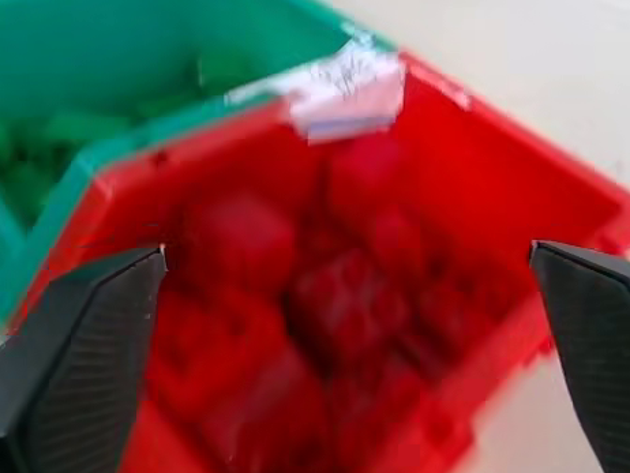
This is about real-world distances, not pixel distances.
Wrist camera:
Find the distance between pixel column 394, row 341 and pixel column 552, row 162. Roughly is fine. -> 9 cm
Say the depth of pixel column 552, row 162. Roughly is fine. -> 20 cm
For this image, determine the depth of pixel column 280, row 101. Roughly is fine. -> 20 cm
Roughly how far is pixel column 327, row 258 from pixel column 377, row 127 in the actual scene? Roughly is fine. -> 6 cm
